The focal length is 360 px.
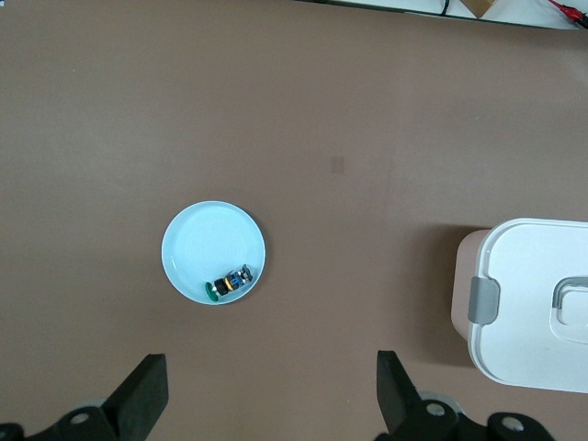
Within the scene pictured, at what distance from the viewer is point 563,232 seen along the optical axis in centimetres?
48.7

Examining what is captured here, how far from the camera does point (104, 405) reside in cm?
11.5

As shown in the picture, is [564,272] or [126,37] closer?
[564,272]

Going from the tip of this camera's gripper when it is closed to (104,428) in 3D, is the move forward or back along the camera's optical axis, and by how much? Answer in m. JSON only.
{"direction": "back", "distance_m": 0.066}

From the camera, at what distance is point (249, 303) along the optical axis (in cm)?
65.0

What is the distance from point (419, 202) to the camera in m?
0.640

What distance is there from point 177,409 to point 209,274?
262mm

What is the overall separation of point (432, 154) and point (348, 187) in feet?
0.529

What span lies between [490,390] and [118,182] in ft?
2.564

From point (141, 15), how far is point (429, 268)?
69.4cm

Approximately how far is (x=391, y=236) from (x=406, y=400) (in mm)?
548

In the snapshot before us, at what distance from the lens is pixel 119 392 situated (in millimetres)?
117

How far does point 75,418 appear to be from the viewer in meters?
0.102

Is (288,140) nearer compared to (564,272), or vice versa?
(564,272)

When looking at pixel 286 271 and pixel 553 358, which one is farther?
pixel 286 271

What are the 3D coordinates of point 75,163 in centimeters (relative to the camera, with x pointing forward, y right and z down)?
(64.7, -40.5, -11.3)

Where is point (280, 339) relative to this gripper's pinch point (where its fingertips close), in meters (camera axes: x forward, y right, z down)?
(0.487, -0.019, 0.148)

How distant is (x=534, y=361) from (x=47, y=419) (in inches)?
32.80

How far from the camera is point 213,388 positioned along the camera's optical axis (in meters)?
0.656

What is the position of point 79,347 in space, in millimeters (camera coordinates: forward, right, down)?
(657, -405, 229)

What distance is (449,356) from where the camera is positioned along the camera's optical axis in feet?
2.124

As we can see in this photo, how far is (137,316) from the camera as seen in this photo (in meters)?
0.654

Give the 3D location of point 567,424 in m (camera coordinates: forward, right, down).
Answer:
(0.646, 0.493, 0.364)

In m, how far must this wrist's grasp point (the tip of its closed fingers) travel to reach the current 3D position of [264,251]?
0.468

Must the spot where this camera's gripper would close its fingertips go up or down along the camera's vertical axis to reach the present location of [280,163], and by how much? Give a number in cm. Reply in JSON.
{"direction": "up", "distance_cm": 17.1}
